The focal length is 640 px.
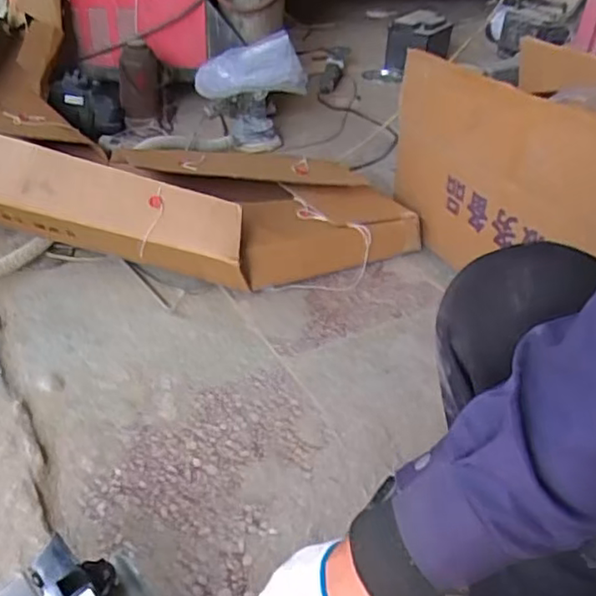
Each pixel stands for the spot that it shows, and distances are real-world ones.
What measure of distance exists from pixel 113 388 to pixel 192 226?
30.9cm

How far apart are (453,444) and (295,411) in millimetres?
626

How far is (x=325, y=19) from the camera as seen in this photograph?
104.35 inches

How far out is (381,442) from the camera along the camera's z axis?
0.996 meters

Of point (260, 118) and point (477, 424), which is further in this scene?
point (260, 118)

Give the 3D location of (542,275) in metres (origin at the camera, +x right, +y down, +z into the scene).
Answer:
(0.168, -0.016, 0.458)

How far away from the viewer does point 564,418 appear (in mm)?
363

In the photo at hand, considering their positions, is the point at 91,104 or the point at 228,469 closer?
the point at 228,469

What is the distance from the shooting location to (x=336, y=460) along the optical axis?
3.135 feet

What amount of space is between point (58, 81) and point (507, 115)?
4.103 ft

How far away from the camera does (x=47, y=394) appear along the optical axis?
988 millimetres

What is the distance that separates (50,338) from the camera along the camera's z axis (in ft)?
3.629

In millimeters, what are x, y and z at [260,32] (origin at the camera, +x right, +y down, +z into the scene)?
(-111, -787, 1853)

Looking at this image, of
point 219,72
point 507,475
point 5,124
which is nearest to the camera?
point 507,475

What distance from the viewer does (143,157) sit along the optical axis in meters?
1.492

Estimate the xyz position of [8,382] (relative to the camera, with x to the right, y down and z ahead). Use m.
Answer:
(-0.468, 0.137, 1.004)

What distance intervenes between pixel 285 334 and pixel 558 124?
0.547 m

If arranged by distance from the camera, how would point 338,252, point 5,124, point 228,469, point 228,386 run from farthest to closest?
point 5,124, point 338,252, point 228,386, point 228,469

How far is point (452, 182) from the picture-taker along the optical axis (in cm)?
120.3

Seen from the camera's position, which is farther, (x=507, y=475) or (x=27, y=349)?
(x=27, y=349)

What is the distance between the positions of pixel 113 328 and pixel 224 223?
0.278m

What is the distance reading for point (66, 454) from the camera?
0.917 metres

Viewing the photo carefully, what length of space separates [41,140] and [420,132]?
2.856 feet
